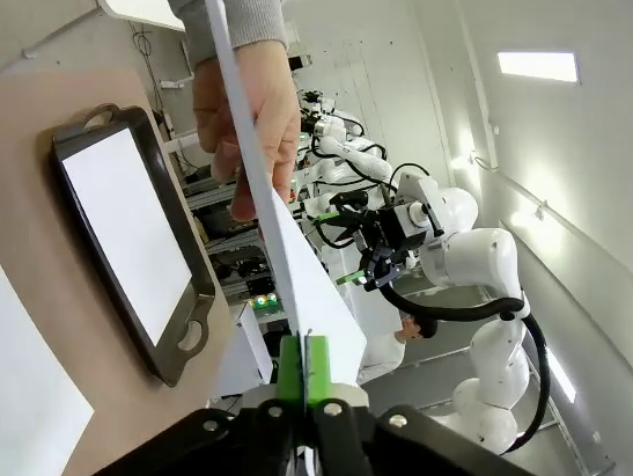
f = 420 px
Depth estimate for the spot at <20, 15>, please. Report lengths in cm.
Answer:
About 137.6 centimeters.
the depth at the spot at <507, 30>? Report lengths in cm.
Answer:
About 300.2 centimeters.
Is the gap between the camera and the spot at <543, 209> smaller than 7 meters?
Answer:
Yes.
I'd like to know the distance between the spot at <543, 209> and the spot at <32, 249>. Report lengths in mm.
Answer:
About 3732 millimeters.
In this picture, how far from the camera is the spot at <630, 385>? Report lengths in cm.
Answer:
About 240.4 centimeters.
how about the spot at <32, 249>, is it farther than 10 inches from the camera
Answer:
Yes.
